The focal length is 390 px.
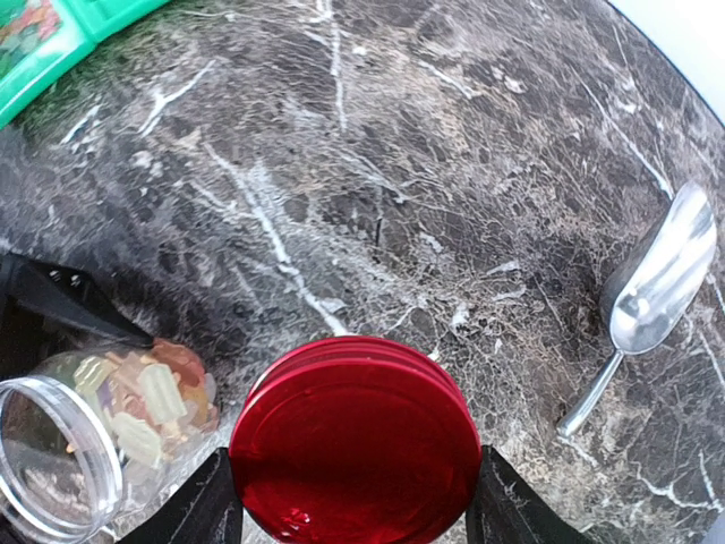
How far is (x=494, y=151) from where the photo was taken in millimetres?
229

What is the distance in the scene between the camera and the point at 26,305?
5.58 inches

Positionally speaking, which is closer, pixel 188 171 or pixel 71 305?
pixel 71 305

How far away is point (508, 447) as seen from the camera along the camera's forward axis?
21.8 centimetres

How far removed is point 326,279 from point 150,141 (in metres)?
0.149

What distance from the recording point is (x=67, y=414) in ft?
0.292

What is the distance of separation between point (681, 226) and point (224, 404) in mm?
294

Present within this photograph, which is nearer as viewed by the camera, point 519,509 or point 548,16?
point 519,509

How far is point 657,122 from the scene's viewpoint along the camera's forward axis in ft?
0.780

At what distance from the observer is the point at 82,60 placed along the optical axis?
0.225 metres

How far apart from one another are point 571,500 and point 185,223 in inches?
12.75

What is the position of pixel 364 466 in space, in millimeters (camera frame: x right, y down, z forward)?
(3, 44, 81)

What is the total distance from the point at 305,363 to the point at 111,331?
0.133 meters

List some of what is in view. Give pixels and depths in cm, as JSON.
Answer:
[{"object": "metal scoop", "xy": [657, 282], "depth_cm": 18.3}, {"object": "red lid", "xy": [357, 442], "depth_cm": 8.1}]

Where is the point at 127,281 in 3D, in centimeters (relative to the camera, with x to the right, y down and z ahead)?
(-14.1, 0.6, 21.6)

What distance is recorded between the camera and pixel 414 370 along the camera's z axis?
0.079 meters

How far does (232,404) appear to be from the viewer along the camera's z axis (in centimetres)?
21.4

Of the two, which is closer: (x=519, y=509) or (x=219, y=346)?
(x=519, y=509)
